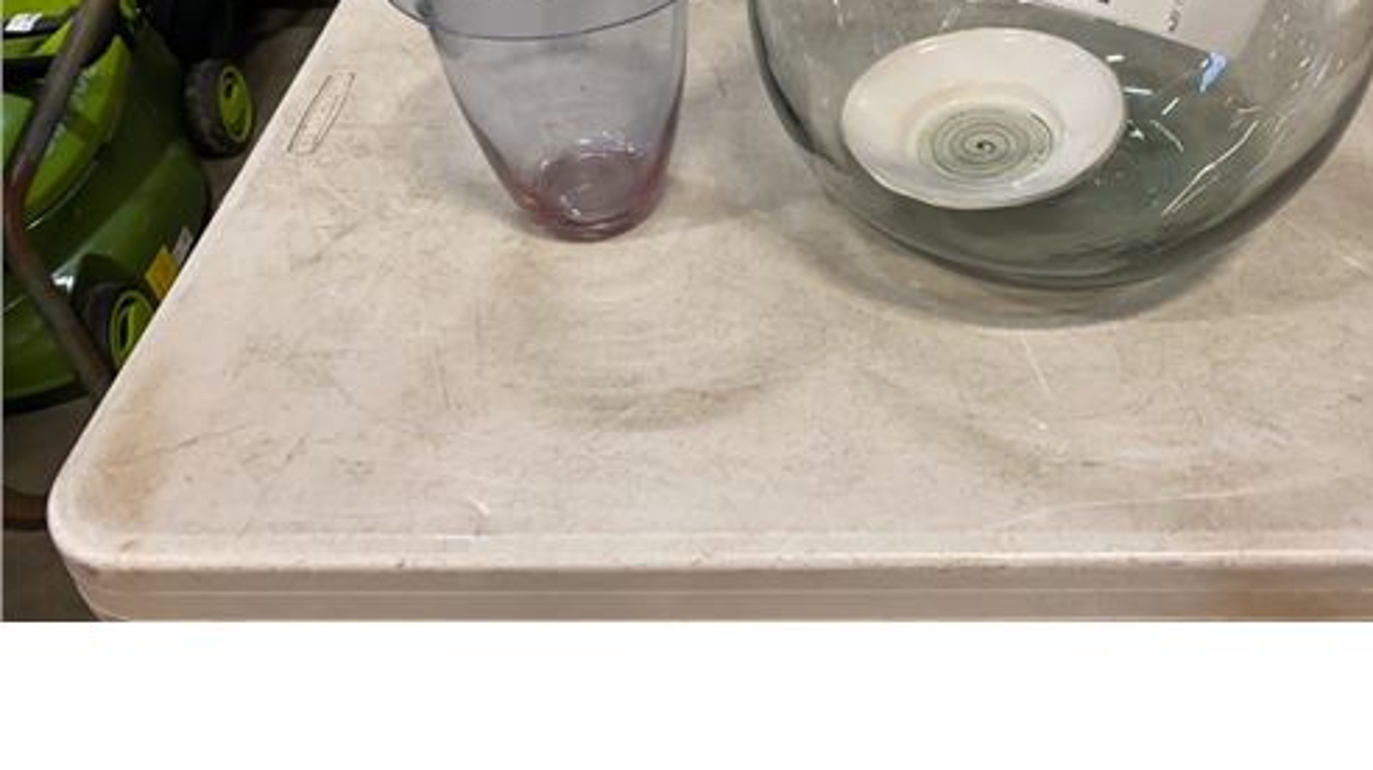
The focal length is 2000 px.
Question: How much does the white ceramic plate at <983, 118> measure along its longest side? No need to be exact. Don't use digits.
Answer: One hundred thirty-six millimetres.

